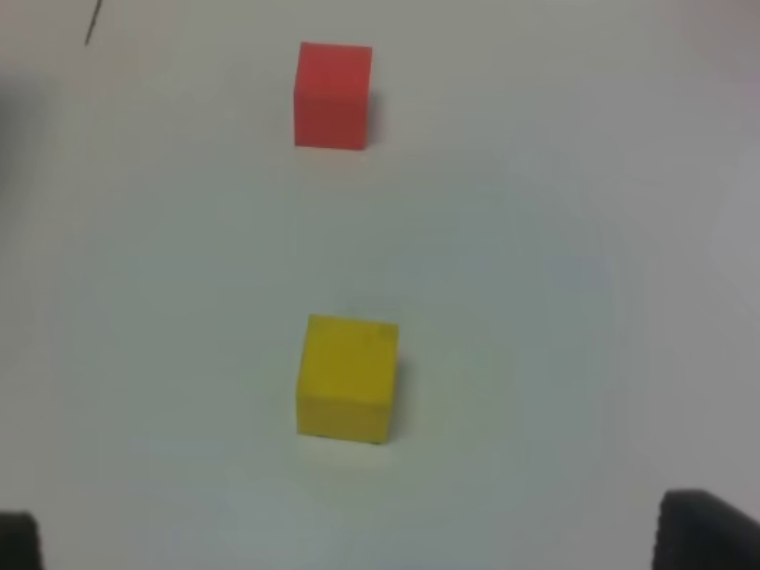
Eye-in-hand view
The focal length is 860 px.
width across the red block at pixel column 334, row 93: 4.1 centimetres
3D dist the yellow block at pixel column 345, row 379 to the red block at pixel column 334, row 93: 18.2 centimetres
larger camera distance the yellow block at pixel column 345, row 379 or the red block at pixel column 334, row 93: The red block
